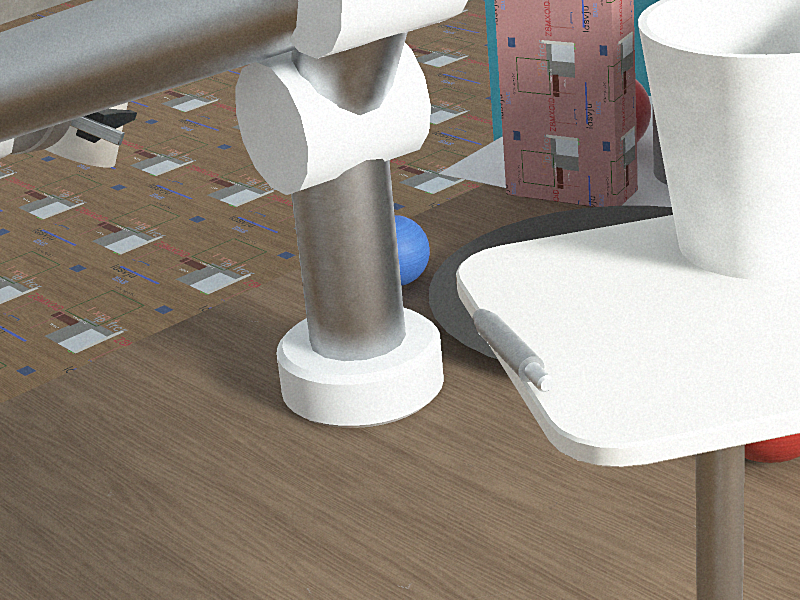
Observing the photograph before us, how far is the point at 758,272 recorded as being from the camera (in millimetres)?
538

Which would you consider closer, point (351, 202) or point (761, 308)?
point (761, 308)

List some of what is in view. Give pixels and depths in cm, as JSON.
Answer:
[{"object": "plug", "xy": [512, 349], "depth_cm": 49.4}]

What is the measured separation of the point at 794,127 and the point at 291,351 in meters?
0.487

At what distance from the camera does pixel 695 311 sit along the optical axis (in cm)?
52.3

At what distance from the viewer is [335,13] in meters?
0.777

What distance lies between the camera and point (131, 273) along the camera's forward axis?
9.950 feet

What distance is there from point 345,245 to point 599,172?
328mm

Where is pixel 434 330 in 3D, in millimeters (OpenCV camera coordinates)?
(20, 18, 957)

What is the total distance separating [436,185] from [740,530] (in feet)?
9.016

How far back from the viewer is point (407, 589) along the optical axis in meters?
0.788

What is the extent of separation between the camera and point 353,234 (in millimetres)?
894

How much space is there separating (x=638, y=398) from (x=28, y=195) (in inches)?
121.78

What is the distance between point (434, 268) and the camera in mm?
1113

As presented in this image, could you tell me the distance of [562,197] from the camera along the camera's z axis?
1.192 metres

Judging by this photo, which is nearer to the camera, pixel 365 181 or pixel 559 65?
pixel 365 181

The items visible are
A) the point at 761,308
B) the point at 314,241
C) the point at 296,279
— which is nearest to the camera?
the point at 761,308

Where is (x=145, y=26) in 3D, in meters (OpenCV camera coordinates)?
(-0.132, -0.141, 0.834)
